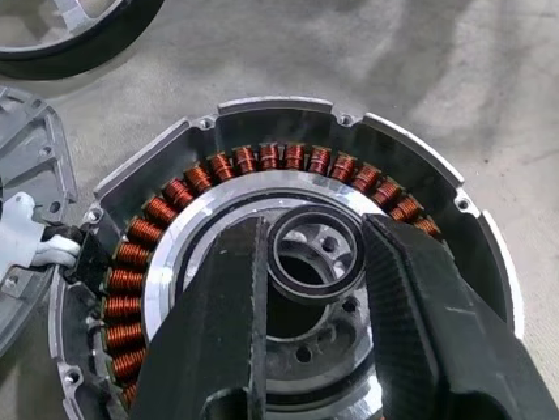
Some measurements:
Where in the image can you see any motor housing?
x=422, y=166
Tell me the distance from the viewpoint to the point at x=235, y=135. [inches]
Roughly 5 in.
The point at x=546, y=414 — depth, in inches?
About 2 in.
